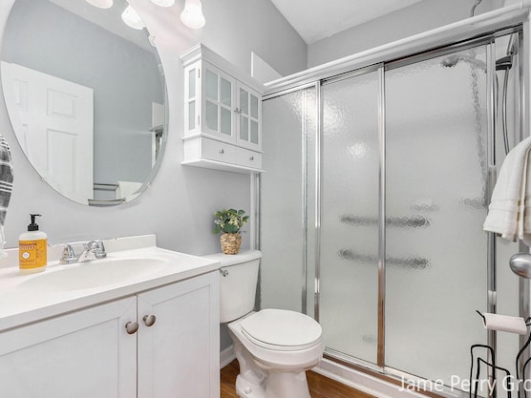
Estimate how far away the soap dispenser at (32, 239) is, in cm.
84.0
